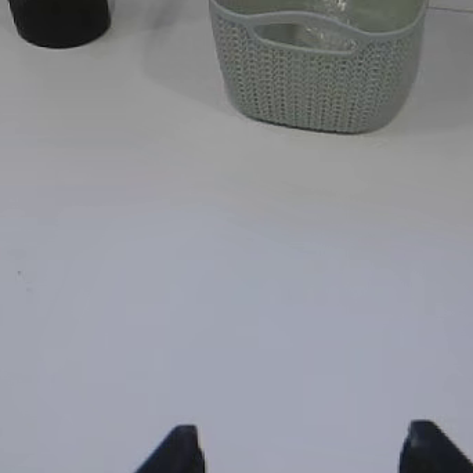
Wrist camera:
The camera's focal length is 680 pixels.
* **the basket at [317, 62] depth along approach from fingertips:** 38.7 cm
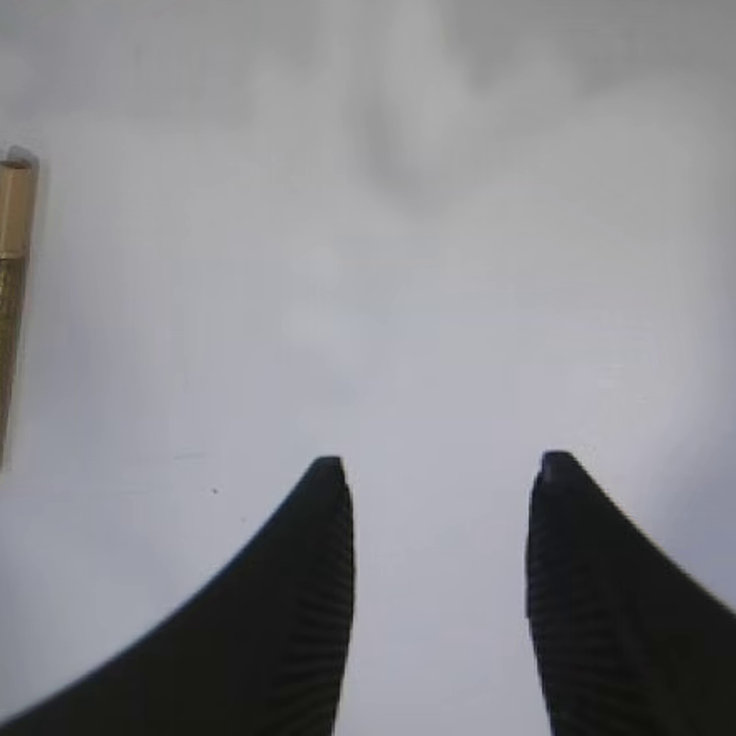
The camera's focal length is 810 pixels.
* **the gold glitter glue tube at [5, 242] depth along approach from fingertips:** 17.9 cm
